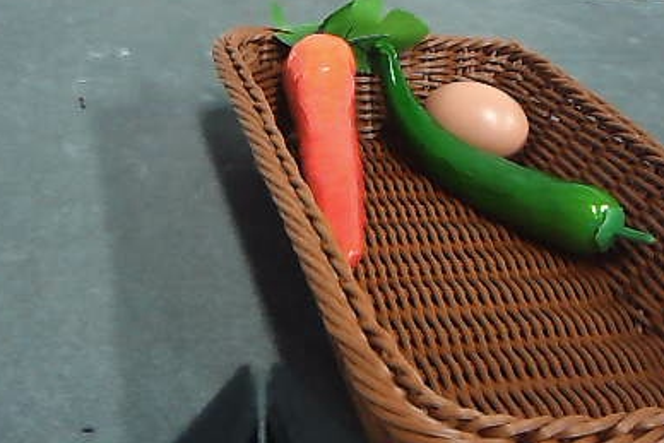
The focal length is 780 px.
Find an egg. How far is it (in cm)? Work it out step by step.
Position in the image: (476, 118)
Edges: (434, 91), (525, 137)
Span in pixels = sqrt((525 - 434)**2 + (137 - 91)**2) = 102 px
Physical span ~ 5.6 cm
Depth = focal length * physical span / span in pixels = 780 * 5.6 / 102 = 42.8 cm
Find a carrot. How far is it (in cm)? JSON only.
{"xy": [327, 139], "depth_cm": 36.2}
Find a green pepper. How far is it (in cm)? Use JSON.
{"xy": [490, 171], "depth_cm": 38.3}
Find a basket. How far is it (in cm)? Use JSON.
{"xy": [526, 438], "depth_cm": 19.9}
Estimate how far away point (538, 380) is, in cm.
29.8
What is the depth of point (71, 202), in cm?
37.6
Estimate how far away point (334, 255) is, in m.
0.256
